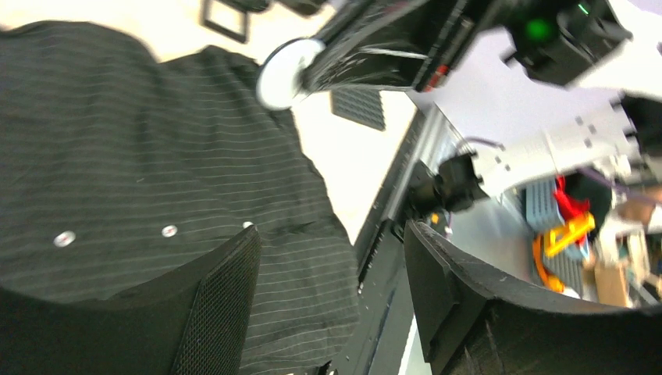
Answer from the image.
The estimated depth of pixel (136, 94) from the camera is 36.9 centimeters.
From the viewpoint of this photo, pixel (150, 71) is 37.8 centimeters away.
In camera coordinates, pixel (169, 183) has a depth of 37.4 centimeters.
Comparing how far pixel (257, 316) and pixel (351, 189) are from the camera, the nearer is pixel (257, 316).
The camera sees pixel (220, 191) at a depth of 41.6 centimeters.
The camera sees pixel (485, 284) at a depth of 7.9 centimeters.
